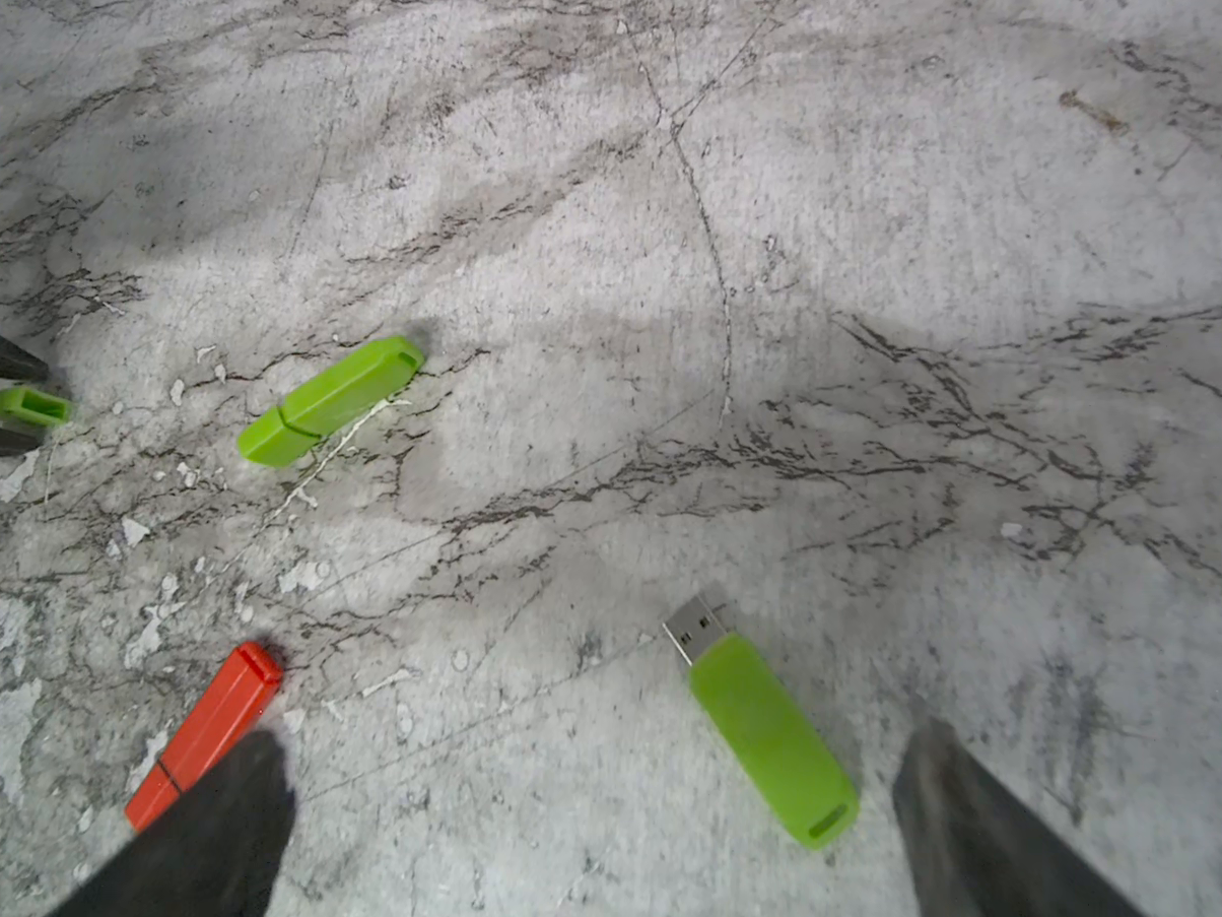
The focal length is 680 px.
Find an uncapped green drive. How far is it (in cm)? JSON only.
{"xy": [768, 735], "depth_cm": 16.3}
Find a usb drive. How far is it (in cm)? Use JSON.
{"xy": [216, 715], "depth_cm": 20.4}
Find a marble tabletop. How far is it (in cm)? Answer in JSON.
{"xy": [910, 166], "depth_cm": 20.5}
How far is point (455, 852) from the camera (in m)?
0.18
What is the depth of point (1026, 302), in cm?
18.4
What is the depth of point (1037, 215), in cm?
19.0
